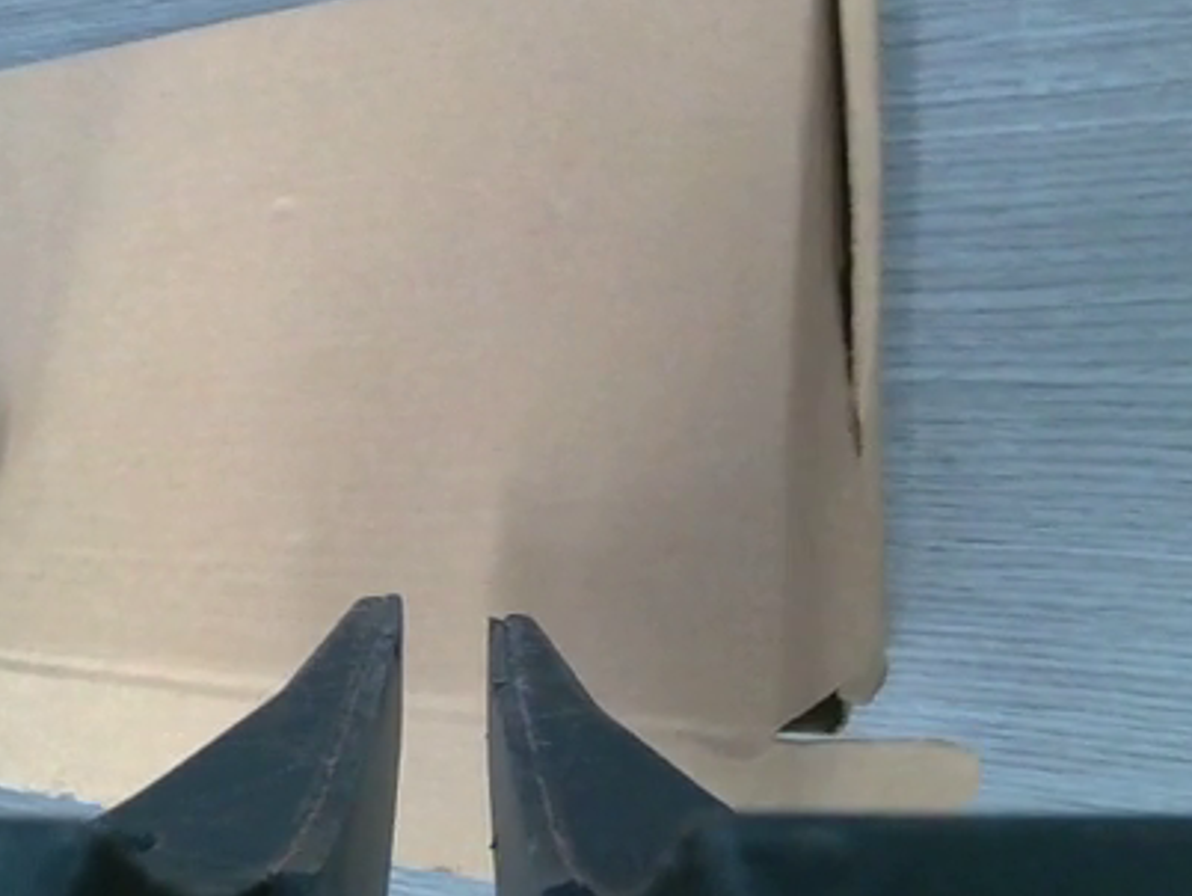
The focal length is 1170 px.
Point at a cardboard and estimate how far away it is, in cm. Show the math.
Pixel: (452, 292)
Opposite edges: (352, 1), (460, 870)
Apparent span = √((460 − 352)² + (870 − 1)²) = 876 px
Physical span ≈ 15.7 cm
Depth = focal length × physical span / apparent span = 1170 × 15.7 / 876 = 21.0 cm
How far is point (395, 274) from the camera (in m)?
0.204
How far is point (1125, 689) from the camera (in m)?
0.209
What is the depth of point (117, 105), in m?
0.243
